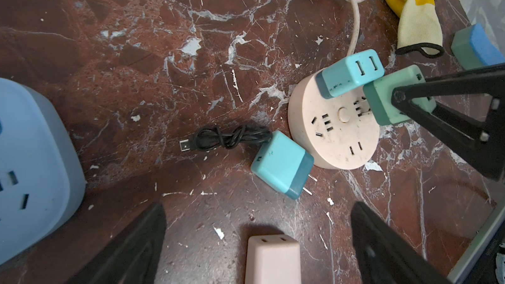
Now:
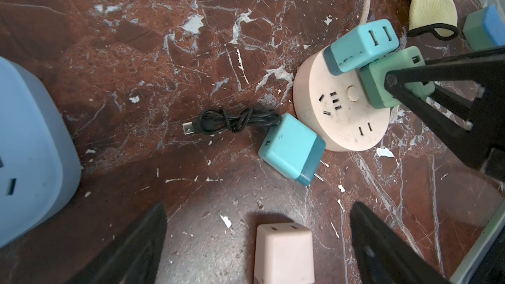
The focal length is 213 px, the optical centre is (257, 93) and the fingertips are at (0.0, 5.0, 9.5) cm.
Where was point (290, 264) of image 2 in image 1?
[278, 275]
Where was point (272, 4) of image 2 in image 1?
[266, 26]
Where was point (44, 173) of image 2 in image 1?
[54, 189]
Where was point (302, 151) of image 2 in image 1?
[291, 166]
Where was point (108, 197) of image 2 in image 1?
[109, 210]
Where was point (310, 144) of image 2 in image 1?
[299, 160]
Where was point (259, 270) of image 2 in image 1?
[249, 281]
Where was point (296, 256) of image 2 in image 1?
[284, 267]
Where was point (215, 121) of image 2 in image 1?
[210, 138]
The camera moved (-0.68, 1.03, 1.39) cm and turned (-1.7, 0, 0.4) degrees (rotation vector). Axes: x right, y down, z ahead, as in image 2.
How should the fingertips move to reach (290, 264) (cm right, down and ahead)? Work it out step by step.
Match in image 1: (278, 275)
Lens distortion: small
With the camera's turn undone = (278, 275) rotated by (1.7, 0, -0.4) degrees = (279, 264)
Shift in x = 279 - 290 = -11 px
Pixels from centre = 279 - 257 = 22 px
Depth = (focal length * move right - pixels from centre * move ahead) / shift = (213 * (-0.68) - 22 * 1.39) / (-11) = (-144.84 - 30.58) / (-11) = -175.42 / (-11) = 15.9 cm
Right of the camera: about 2.5 cm
Down from the camera: about 12.0 cm
Offset = (right, down, depth) - fingertips = (2.5, 12.0, 15.9) - (0.0, 5.0, 9.5) = (2.5, 7.0, 6.4) cm
Between the fingers? no
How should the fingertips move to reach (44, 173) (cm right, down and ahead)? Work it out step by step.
Match in image 1: (54, 189)
Lens distortion: small, but non-square pixels can throw off triangulation
Depth: about 11.2 cm
Right of the camera: about -11.2 cm
Down from the camera: about 3.9 cm
Offset = (right, down, depth) - fingertips = (-11.2, 3.9, 11.2) - (0.0, 5.0, 9.5) = (-11.2, -1.1, 1.7) cm
Between the fingers? no
